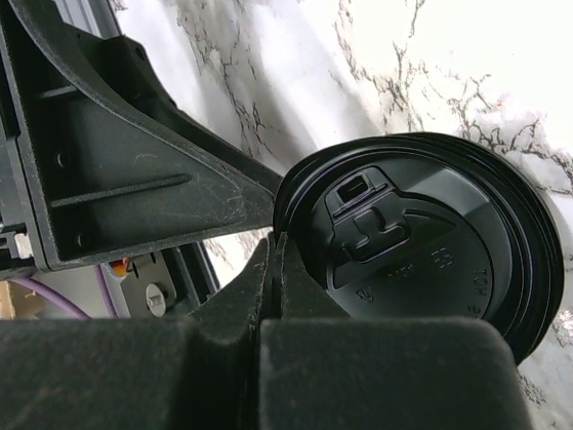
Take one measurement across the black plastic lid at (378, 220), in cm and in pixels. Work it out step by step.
Physical size ≈ 10.3 cm
Endpoints: (279, 193), (563, 270)
Size in pixels = √((563 − 279)² + (270 − 193)²) = 294 px
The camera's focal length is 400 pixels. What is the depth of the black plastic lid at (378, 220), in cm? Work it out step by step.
Distance from the camera = focal length × physical size / size in pixels = 400 × 10.3 / 294 = 14.0 cm
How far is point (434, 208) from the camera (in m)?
0.140
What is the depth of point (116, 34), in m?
0.351
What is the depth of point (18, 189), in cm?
13.8
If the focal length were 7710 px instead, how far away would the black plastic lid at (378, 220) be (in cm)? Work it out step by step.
Distance from the camera = focal length × physical size / size in pixels = 7710 × 10.3 / 294 = 270.1 cm
